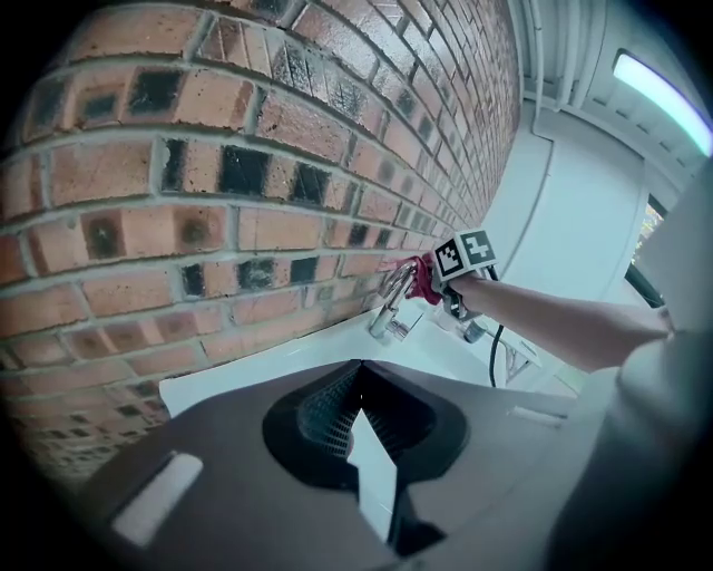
The scene depth at the spot at pixel x=329, y=348 is 369 mm.
Out of the spot at pixel x=353, y=157 and the spot at pixel x=498, y=199, the one further from the camera is the spot at pixel x=498, y=199.
Of the spot at pixel x=223, y=225 and the spot at pixel x=451, y=356, the one nearer the lens is the spot at pixel x=223, y=225.
The spot at pixel x=451, y=356 and the spot at pixel x=353, y=157 sit about 689 mm from each other.
Looking at the spot at pixel x=439, y=315 and the spot at pixel x=508, y=233, what sits nearer the lens is the spot at pixel x=439, y=315.
